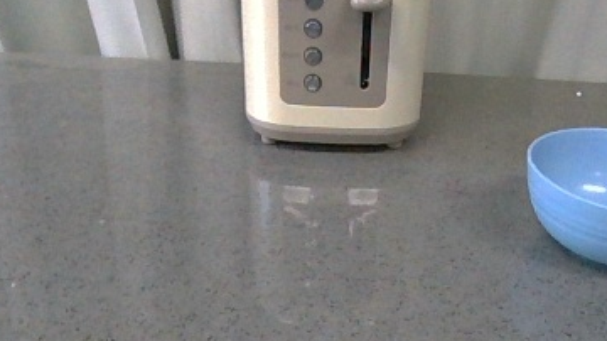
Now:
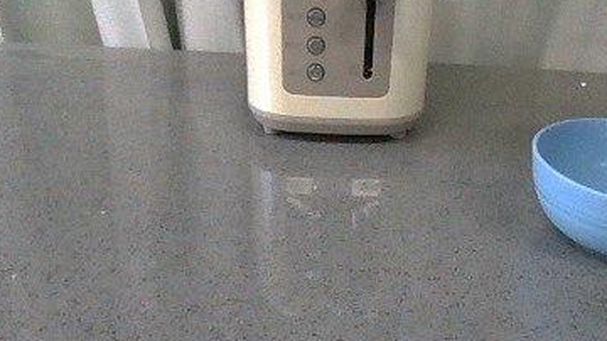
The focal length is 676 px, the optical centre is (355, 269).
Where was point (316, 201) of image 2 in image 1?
[313, 210]
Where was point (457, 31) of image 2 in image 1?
[453, 41]
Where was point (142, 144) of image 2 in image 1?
[140, 153]
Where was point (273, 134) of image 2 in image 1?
[271, 143]
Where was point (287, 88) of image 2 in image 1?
[285, 99]
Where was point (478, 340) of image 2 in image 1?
out of view
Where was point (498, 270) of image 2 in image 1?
[493, 279]
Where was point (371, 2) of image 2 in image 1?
[368, 14]
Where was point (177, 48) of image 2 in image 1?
[176, 57]
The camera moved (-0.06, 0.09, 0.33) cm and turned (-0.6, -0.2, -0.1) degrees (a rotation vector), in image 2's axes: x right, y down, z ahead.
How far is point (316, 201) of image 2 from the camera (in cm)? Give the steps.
Same point in image 1: (313, 210)
Lens distortion: small
Corrected for the turn = (313, 210) rotated by (0.6, 0.2, 0.1) degrees = (315, 203)
Parallax in y = 203 - 201 = 2 px, too small to triangulate
Estimated depth ≈ 48.5 cm
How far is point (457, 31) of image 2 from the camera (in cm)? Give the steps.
Same point in image 1: (453, 41)
Lens distortion: small
Corrected for the turn = (453, 41) rotated by (0.6, 0.2, 0.1) degrees = (456, 33)
Parallax in y = 33 - 31 = 2 px, too small to triangulate
Estimated depth ≈ 77.0 cm
